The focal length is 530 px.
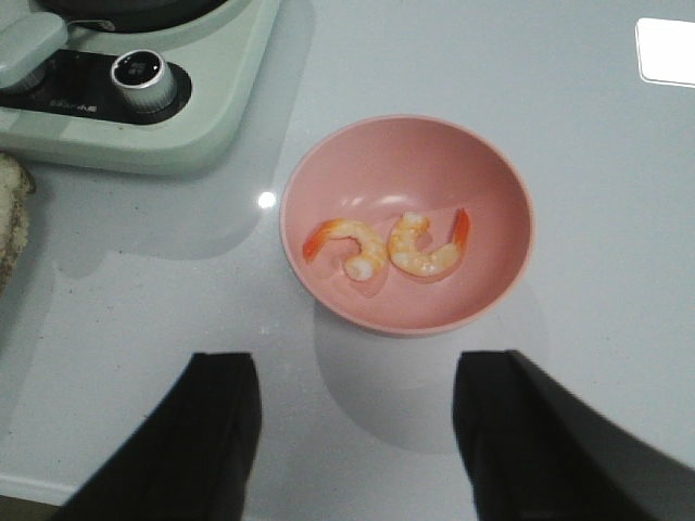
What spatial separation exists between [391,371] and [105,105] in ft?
0.763

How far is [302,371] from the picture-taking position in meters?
0.304

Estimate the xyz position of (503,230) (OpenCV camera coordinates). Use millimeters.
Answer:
(86, -11, 304)

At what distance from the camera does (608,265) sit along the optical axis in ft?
1.088

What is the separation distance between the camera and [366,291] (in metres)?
0.315

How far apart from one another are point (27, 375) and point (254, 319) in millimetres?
130

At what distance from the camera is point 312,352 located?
31.0 centimetres

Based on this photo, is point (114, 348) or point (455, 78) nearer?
point (114, 348)

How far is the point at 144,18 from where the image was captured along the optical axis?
34.7 cm

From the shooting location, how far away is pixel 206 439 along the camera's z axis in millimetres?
85

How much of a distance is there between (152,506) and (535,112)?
1.260 ft

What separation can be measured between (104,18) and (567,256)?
332mm

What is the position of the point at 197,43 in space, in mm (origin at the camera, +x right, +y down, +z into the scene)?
(-102, -135, 351)

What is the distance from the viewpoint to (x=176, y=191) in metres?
0.366

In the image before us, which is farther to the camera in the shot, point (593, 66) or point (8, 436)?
point (593, 66)

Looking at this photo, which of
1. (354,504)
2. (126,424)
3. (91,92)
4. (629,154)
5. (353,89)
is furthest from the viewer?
(353,89)

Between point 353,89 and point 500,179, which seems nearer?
point 500,179

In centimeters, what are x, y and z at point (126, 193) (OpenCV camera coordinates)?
(-15.4, -3.8, 36.6)

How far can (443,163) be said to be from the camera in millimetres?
327

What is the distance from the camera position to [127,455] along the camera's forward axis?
3.20 inches

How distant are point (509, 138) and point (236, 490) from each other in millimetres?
342

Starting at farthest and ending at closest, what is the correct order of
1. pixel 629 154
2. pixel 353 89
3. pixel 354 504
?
pixel 353 89, pixel 629 154, pixel 354 504

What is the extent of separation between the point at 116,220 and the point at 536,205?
0.916ft
